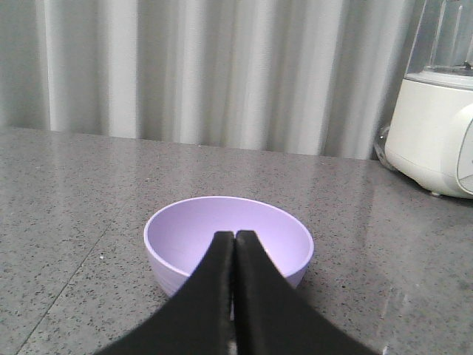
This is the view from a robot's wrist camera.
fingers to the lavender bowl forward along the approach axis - 19 cm
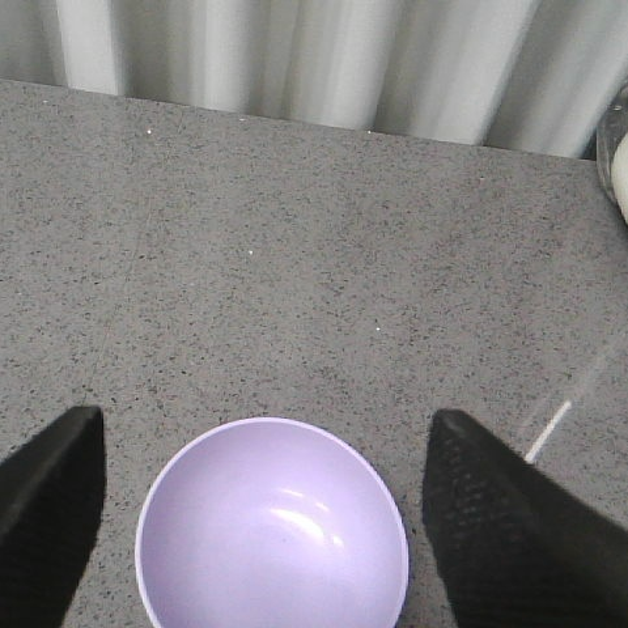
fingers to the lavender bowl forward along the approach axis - 19 cm
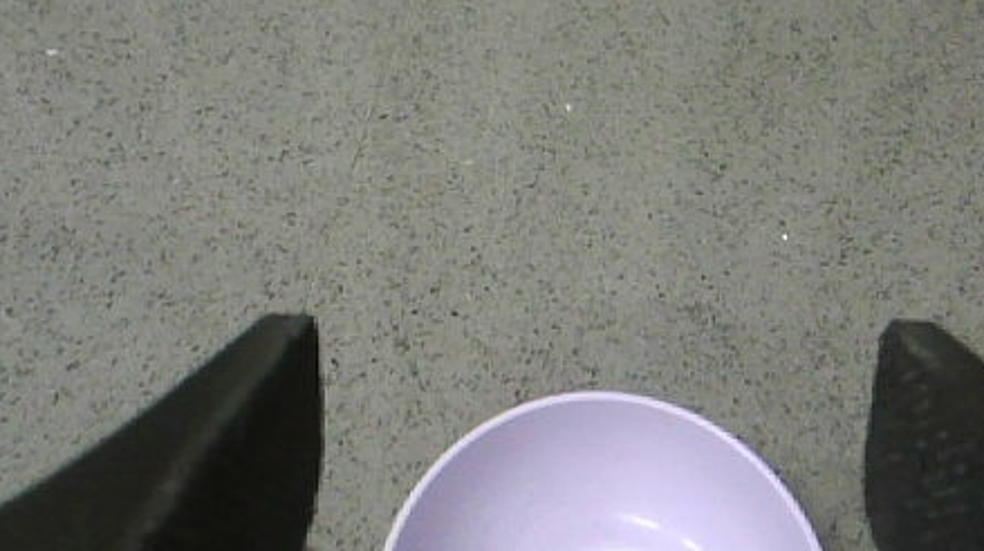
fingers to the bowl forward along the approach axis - 19 cm
